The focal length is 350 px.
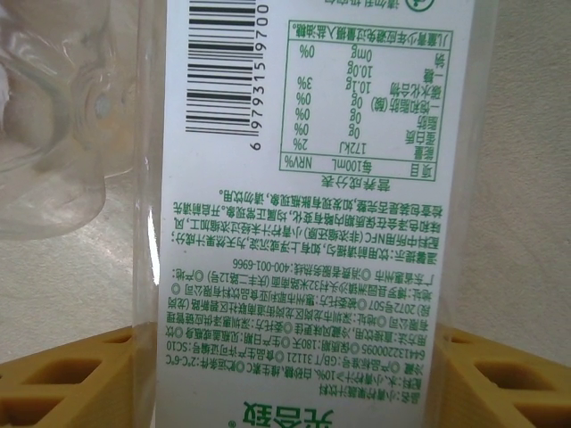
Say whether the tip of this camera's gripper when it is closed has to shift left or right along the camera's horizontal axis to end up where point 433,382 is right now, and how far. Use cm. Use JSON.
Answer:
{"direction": "right", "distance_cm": 2.7}

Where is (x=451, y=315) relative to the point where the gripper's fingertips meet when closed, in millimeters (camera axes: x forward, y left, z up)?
(13, -51, 2)

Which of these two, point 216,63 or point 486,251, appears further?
point 486,251

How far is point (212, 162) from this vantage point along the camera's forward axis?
0.06 metres

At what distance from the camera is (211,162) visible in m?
0.06

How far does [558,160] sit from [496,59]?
35 mm

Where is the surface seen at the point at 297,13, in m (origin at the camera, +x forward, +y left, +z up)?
(0.059, -0.002, 0.033)

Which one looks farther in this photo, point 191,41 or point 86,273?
point 86,273

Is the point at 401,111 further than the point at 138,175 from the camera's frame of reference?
No

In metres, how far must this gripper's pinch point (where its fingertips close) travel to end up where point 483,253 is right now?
0.06

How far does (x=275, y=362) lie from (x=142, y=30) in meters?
0.09

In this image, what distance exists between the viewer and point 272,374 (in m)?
0.07

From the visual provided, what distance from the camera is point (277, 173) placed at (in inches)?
2.46

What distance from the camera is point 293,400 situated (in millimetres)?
66

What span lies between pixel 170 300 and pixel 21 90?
0.09 meters

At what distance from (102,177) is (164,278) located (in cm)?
5.6

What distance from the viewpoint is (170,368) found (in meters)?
0.07

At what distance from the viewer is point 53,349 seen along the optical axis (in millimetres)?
74

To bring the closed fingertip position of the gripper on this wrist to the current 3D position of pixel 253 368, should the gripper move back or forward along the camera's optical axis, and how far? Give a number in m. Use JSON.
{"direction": "back", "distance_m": 0.028}

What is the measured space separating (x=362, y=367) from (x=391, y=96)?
0.05 metres

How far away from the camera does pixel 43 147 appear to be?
105 millimetres

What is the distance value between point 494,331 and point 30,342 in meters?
0.15

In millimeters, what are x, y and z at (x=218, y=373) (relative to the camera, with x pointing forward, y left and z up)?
(66, 12, -30)

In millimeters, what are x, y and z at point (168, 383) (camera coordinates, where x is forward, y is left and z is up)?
(67, 22, -33)

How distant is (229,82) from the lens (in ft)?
0.20
